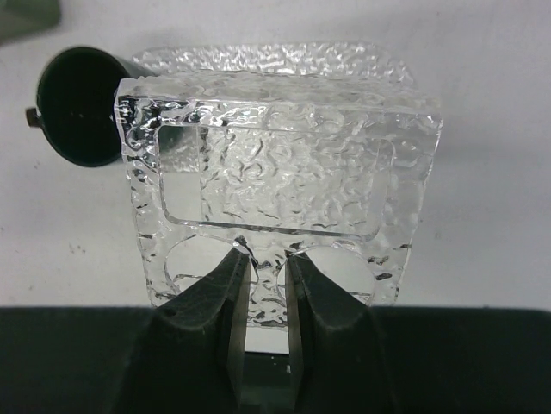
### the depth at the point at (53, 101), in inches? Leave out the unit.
10.7

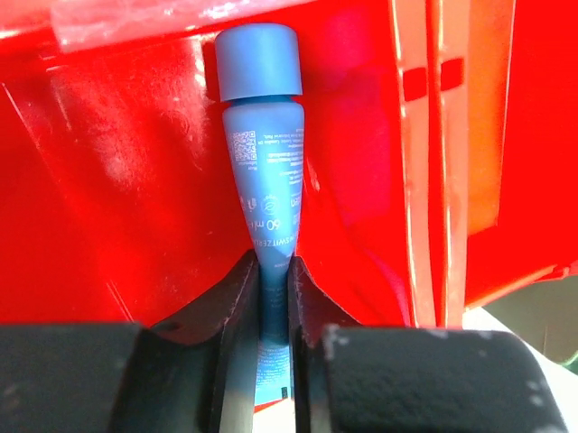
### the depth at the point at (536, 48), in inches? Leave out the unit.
6.3

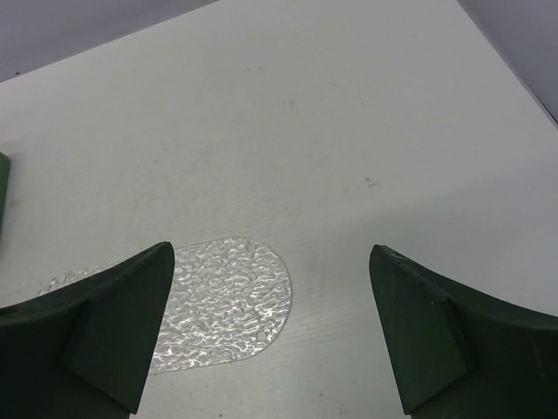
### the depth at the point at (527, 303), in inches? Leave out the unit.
10.6

